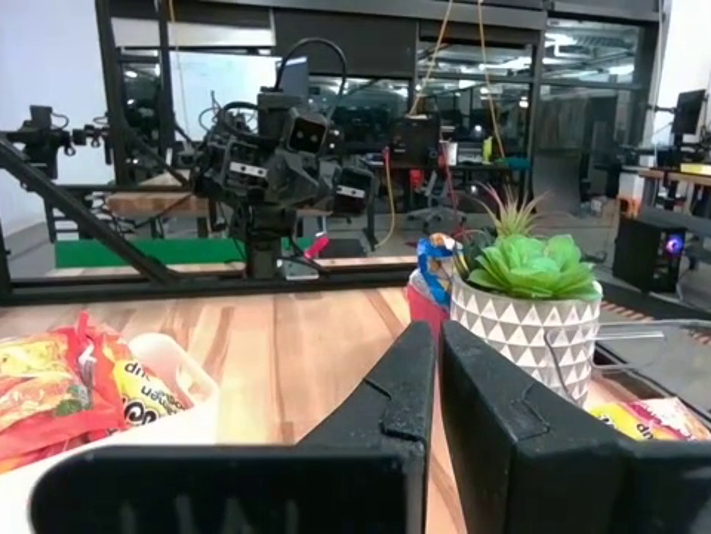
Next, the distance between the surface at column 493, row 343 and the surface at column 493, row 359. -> It's about 12.5 inches.
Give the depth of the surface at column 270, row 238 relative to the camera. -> Roughly 29.4 inches from the viewpoint.
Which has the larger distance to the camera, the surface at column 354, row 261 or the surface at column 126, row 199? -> That would be the surface at column 126, row 199.
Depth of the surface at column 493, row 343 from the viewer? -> 15.1 inches, roughly.
